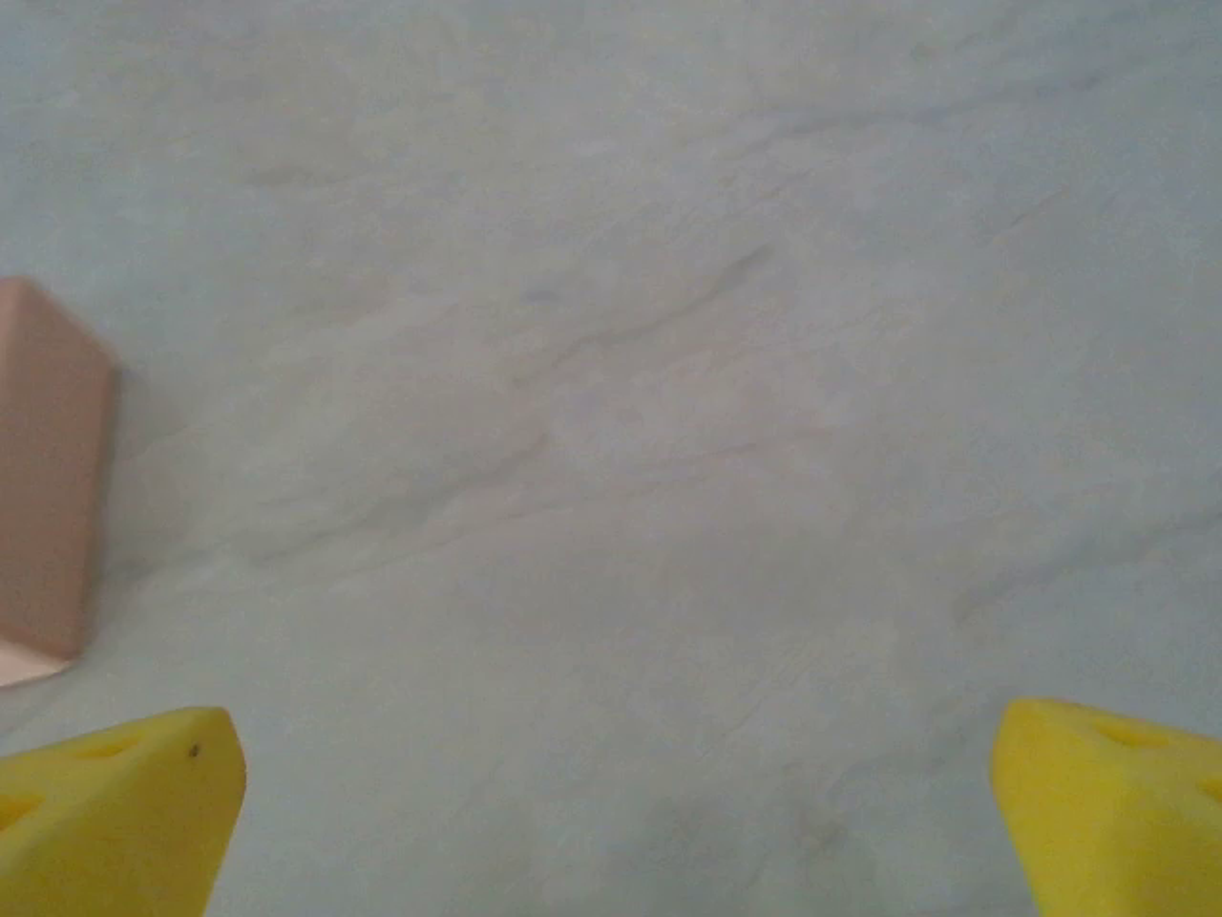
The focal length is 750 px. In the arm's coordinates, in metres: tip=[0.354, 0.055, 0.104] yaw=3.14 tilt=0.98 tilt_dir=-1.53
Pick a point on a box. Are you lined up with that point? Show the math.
Box: pixel (50, 490)
Going straight down, the gripper lands at: (639, 811)
Gap right in the image: about -0.159 m
Gap up in the image: about 0.081 m
Image right, in the arm's axes = (cos(yaw), sin(yaw)) = (cos(3.14), sin(3.14)) = (-1.000, 0.002)
Image up, in the arm's axes = (-sin(yaw), cos(yaw)) = (-0.002, -1.000)
Move = gap right * image right + gap up * image up = -0.159 * (-1.000, 0.002) + 0.081 * (-0.002, -1.000) = (0.159, -0.081) m
Target = tip + move = (0.354, 0.055) + (0.159, -0.081) = (0.513, -0.026) m
Distance to move = sqrt(0.159^2 + (-0.081)^2) = 0.178 m
Lined up (within 0.02 m)? 0.178 >= 0.02, so no
